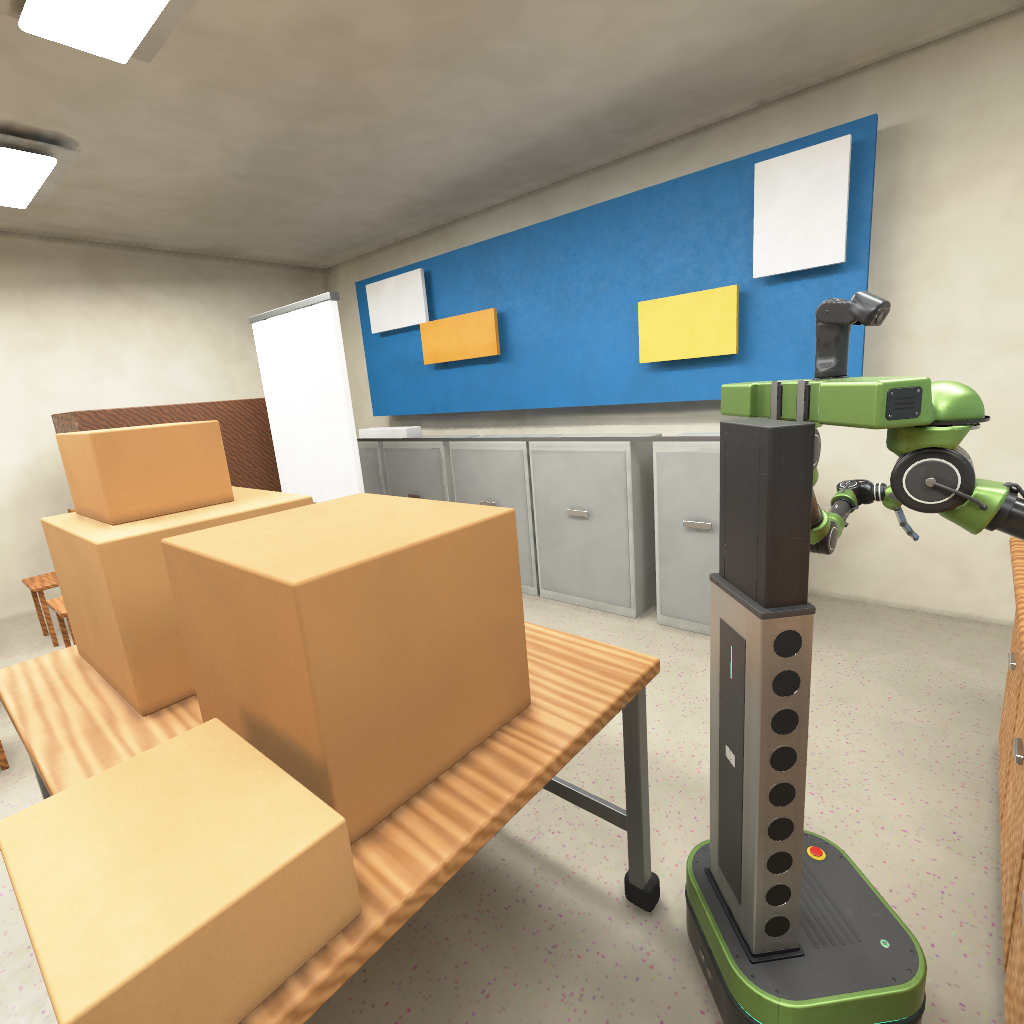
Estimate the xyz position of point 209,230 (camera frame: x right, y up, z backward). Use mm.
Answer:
(-2813, 2617, -5071)

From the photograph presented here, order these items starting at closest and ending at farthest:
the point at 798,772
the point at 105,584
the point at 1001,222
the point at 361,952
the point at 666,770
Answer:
the point at 361,952 → the point at 798,772 → the point at 105,584 → the point at 666,770 → the point at 1001,222

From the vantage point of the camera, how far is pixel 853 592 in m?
3.83

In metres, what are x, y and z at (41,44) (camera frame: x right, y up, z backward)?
(-2.083, 2.070, -2.414)

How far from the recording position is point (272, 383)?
179.61 inches

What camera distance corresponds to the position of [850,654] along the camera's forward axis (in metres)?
3.14

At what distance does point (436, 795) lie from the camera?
1.11m

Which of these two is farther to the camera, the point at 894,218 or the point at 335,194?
the point at 335,194

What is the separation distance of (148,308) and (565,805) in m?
6.02

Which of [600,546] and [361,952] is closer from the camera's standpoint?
[361,952]

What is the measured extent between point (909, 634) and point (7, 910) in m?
4.47

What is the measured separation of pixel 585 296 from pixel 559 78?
153.1cm

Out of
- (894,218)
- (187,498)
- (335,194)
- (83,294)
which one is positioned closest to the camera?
(187,498)

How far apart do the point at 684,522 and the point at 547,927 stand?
90.55 inches

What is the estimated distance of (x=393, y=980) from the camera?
1.59 m

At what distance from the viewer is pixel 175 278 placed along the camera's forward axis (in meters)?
5.64

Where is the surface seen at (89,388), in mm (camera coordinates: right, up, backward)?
(-4010, 1172, -5175)

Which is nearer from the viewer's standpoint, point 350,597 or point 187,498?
point 350,597

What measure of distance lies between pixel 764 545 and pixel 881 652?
2.68 m

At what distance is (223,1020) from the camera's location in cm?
70.9

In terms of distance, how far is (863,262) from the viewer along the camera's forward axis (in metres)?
3.17

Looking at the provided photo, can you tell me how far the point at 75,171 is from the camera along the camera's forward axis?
3.66 metres

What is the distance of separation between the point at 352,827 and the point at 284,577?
0.49 meters
